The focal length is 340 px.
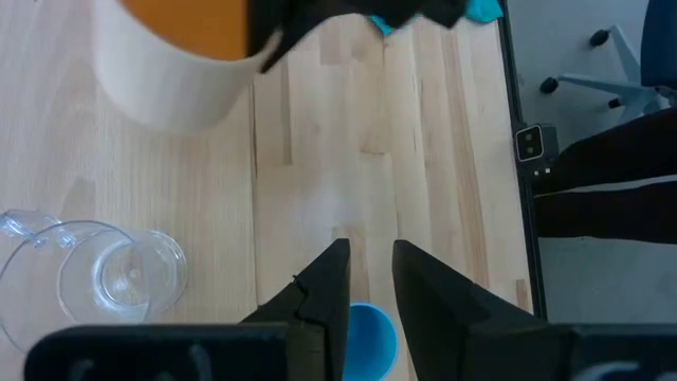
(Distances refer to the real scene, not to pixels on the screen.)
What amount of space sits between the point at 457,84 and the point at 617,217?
0.747m

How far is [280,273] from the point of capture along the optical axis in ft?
1.361

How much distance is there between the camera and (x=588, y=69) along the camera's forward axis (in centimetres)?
155.2

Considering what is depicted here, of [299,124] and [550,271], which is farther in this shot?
[550,271]

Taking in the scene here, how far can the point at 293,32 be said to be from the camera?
188 mm

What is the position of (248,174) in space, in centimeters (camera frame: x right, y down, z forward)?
(-7.6, -1.6, 27.8)

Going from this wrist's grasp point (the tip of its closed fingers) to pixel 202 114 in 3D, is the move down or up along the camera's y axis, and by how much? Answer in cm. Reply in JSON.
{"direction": "up", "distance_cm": 6.6}

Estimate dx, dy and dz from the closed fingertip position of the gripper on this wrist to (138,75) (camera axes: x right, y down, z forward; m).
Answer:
(-0.112, -0.079, 0.061)

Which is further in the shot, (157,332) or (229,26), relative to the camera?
(229,26)

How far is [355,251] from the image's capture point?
1.426ft

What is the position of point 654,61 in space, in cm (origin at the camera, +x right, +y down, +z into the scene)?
(98.5, -41.7, 106.9)

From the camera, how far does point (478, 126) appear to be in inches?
19.14

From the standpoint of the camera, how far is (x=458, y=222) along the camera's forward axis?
1.523ft

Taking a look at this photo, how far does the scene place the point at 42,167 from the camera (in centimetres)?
24.9

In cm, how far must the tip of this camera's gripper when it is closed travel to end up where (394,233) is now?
34.3

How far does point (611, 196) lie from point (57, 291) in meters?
1.187

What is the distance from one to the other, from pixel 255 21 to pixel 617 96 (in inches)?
75.28

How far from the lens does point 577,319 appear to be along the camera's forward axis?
4.552 ft

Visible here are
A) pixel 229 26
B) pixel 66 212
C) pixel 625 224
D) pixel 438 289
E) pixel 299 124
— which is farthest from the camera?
pixel 625 224

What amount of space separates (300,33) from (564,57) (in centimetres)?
178.0

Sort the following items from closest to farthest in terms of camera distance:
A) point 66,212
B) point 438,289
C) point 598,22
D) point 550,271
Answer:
point 438,289 < point 66,212 < point 550,271 < point 598,22

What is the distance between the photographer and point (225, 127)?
27.8 centimetres

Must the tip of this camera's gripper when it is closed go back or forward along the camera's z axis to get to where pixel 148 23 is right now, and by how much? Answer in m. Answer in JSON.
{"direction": "forward", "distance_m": 0.037}

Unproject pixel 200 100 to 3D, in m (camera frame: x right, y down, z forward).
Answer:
(-0.078, -0.052, 0.188)

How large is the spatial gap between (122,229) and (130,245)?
14 mm

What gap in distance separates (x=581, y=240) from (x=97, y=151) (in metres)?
1.685
